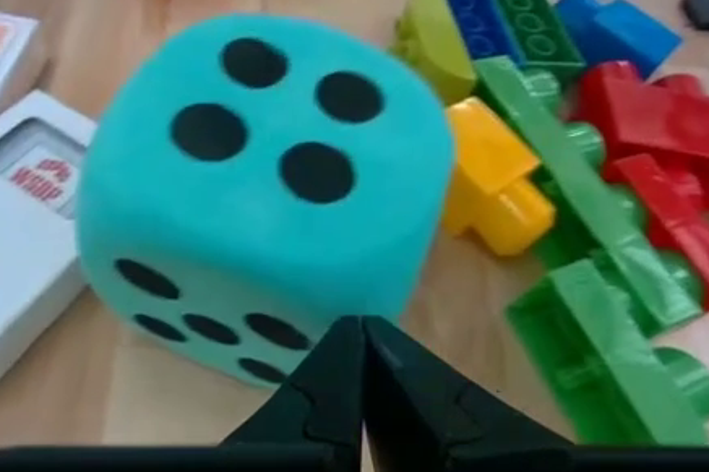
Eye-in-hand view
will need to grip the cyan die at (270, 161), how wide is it approx. 78 mm
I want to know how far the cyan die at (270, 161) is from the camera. approx. 115 mm
